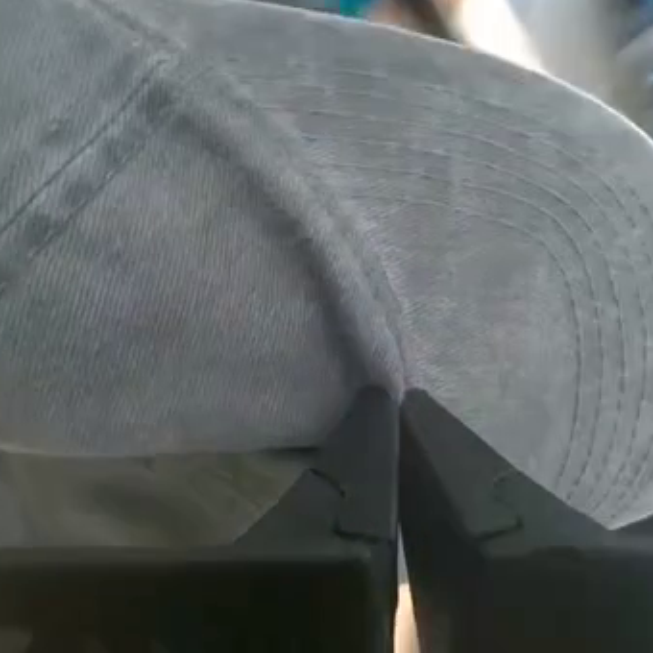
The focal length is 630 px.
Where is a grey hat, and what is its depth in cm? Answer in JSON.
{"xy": [145, 212], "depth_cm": 10.9}
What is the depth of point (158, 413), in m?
0.116
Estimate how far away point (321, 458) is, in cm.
7.7
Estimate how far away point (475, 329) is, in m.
0.128
